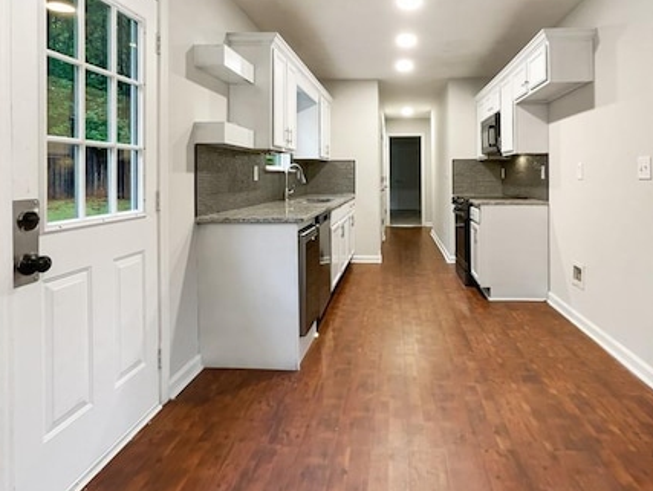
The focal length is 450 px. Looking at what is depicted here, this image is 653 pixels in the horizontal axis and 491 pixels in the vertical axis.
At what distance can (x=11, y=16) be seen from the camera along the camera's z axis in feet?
4.75

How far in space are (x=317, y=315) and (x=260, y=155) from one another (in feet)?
5.39

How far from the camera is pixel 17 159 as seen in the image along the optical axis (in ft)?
4.92

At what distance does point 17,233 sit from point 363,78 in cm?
518

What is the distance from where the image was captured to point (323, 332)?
342 cm

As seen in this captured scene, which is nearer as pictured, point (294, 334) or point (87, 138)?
point (87, 138)

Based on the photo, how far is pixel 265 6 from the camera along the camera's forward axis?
3484 mm

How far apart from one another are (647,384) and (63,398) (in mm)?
2747

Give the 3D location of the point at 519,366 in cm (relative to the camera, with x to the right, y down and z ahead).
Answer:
(117, 73, 263)

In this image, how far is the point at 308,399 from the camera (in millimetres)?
2386

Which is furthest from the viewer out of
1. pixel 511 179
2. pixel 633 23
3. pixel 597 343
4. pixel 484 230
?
pixel 511 179

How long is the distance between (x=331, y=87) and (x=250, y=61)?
3.11m

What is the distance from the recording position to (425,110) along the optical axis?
8.99 meters

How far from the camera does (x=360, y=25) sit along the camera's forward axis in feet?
12.5

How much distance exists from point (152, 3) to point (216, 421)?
6.61 feet

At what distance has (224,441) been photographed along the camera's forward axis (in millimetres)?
2061

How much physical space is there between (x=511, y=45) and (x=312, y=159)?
8.97 feet

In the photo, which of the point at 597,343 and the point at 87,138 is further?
the point at 597,343

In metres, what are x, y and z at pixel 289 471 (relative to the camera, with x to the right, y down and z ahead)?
(-0.13, 0.87, 1.81)

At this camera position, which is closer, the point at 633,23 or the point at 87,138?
the point at 87,138

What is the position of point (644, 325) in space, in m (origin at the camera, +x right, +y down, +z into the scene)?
(1.83, 0.46, 2.38)

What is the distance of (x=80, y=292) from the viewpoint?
1813 mm

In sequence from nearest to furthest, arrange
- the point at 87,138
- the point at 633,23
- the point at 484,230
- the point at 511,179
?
the point at 87,138, the point at 633,23, the point at 484,230, the point at 511,179
